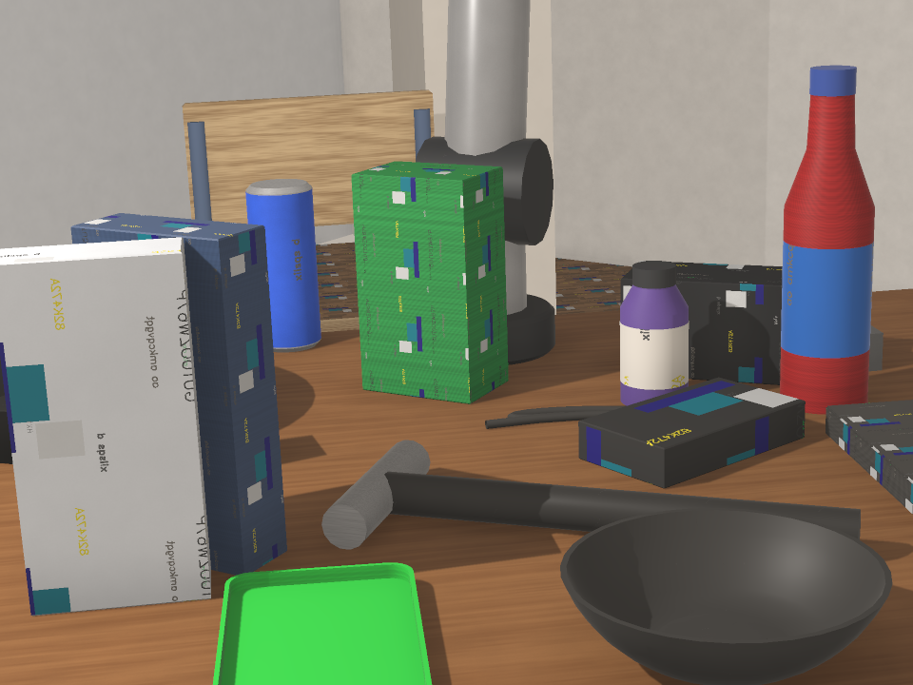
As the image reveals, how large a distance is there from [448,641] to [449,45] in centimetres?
57.6

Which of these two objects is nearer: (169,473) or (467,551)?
(169,473)

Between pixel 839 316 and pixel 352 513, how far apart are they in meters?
0.380

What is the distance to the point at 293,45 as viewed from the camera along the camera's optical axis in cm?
533.9

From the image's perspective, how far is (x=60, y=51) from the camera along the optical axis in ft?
14.851

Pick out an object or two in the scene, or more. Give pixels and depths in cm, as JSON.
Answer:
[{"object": "box", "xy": [104, 424], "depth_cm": 77.6}]

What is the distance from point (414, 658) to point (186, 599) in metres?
0.143

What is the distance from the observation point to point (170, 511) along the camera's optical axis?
0.793m

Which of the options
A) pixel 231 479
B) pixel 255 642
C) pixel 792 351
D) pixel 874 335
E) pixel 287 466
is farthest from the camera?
pixel 874 335

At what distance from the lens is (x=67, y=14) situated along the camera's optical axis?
452.9 centimetres

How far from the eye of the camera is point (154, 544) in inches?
31.37

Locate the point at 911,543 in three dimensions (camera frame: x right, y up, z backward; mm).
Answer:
(248, -109, -847)

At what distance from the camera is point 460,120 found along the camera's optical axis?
1183 mm

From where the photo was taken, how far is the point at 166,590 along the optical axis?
80.4 centimetres

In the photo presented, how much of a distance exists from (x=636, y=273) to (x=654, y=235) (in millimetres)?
3962

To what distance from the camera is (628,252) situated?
5.065m

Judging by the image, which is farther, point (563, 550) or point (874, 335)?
point (874, 335)

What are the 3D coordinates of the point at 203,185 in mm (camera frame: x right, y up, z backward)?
(-423, 262, -2607)
